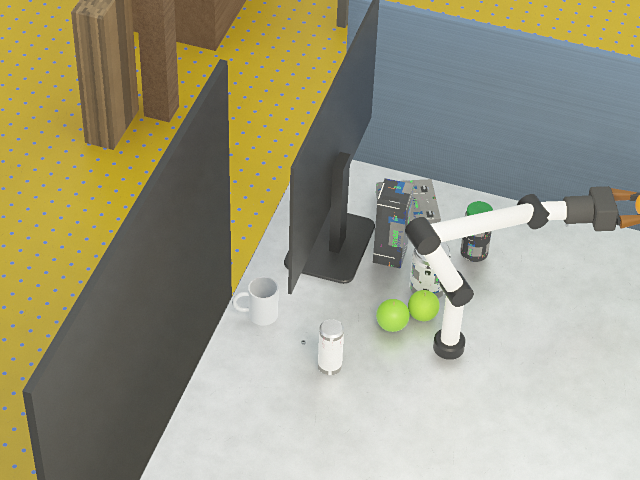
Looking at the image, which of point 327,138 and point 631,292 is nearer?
point 327,138

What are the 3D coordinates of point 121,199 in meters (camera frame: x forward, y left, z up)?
(4.984, 0.619, 0.126)

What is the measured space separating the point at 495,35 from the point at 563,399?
1.03m

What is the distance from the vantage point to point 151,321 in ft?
12.61

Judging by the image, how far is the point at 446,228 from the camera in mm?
3274

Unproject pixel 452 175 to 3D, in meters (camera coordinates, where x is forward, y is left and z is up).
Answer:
(4.409, -0.366, 0.178)

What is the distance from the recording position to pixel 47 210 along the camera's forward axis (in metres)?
4.94

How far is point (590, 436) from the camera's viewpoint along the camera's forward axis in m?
3.41

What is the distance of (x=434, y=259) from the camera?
328.9 centimetres

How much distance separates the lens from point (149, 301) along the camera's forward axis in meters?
3.79

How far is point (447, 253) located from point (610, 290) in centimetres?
41.2

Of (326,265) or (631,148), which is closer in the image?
(326,265)

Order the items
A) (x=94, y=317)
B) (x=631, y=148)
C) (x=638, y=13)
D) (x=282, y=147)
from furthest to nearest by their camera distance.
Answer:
(x=638, y=13)
(x=282, y=147)
(x=631, y=148)
(x=94, y=317)

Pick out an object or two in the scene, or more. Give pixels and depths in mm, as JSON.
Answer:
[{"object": "mug", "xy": [260, 301], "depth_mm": 3544}, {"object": "can", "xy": [330, 347], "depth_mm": 3433}]

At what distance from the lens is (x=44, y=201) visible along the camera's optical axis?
4969 millimetres

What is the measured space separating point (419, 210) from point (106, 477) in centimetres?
98.1

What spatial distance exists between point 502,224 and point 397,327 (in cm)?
35.2

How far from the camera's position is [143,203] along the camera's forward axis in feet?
11.68
